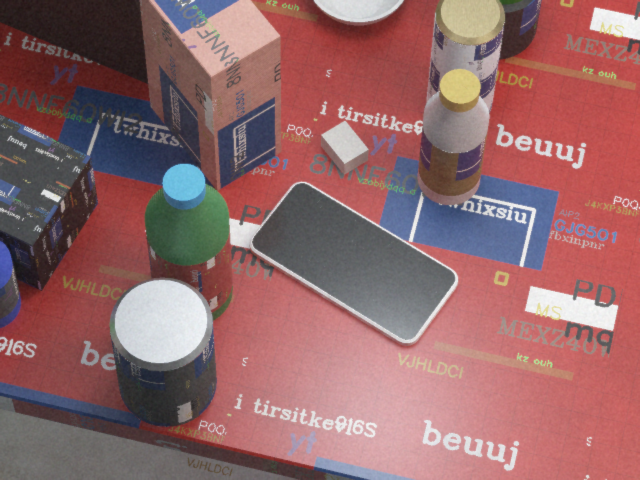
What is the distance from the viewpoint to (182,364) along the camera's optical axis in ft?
5.31

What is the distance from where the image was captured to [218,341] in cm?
174.5

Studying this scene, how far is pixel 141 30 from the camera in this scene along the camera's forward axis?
1.75 meters

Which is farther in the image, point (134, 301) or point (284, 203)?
point (284, 203)

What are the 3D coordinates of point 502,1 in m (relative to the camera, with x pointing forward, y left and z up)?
(1.790, -0.143, 0.187)

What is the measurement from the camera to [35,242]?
1.70m

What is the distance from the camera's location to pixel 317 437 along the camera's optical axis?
67.28 inches

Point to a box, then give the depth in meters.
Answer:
(215, 82), 1.666 meters

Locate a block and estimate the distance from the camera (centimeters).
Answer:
(344, 147), 180.6 centimeters

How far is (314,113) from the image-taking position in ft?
6.04

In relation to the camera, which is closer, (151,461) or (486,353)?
(486,353)

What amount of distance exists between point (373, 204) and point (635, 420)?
26.9 cm

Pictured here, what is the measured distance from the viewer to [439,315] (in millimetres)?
1758

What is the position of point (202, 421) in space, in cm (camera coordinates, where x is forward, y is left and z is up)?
(171.4, 8.8, -13.7)

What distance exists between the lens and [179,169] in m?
1.62

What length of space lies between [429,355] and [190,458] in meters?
0.68

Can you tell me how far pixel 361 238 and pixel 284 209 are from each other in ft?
0.21

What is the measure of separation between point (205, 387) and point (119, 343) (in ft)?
0.29

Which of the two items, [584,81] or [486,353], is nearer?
[486,353]
